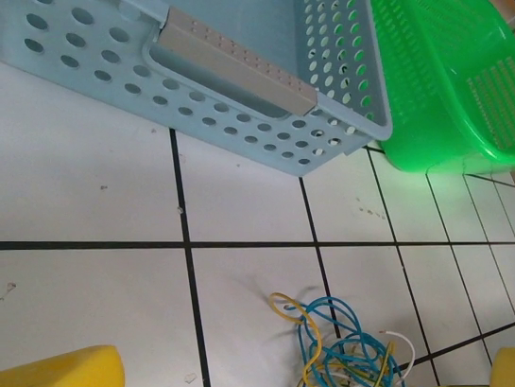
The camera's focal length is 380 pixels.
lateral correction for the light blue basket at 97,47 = left
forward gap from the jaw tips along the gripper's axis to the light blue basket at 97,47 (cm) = 12
